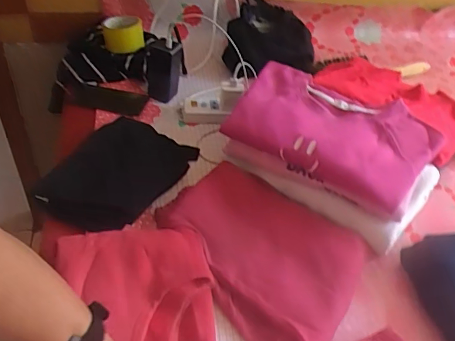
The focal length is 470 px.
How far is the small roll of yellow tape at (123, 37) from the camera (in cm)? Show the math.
Edges: (103, 34), (143, 34)
True size ≈ 9.2 cm
Size in the image = 143 − 103 = 40 px
Depth = focal length × true size ÷ size in the image = 470 × 9.2 ÷ 40 = 108.1 cm
